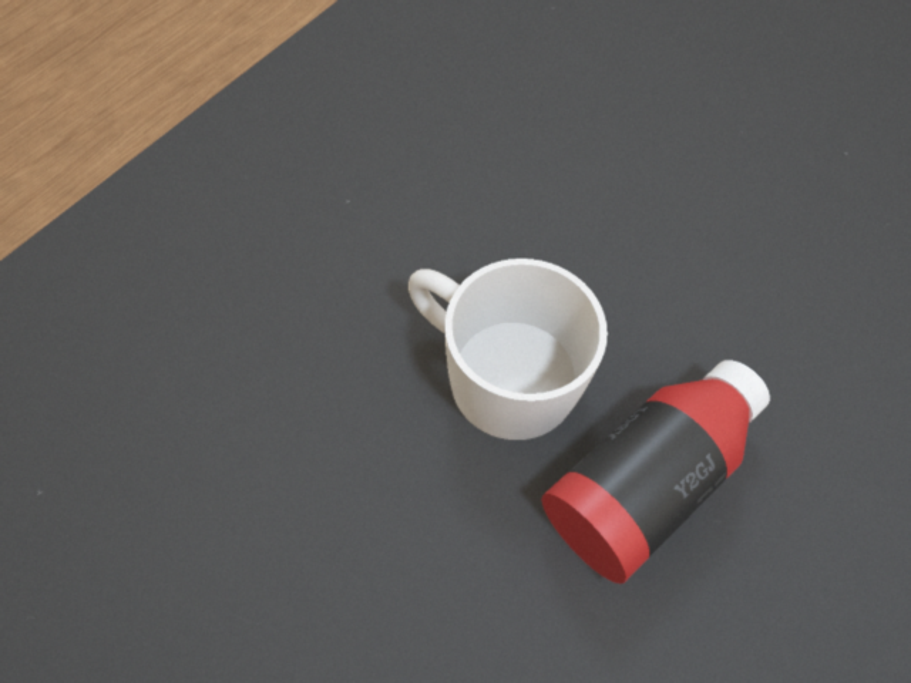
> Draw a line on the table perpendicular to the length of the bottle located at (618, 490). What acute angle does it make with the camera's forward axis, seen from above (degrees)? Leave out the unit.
41
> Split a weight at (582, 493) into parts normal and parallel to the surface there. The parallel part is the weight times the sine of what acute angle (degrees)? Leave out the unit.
30
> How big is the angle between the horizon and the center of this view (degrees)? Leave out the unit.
62
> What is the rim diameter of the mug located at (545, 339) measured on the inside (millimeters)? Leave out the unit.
69
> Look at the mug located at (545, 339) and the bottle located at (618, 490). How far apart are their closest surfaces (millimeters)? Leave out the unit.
22
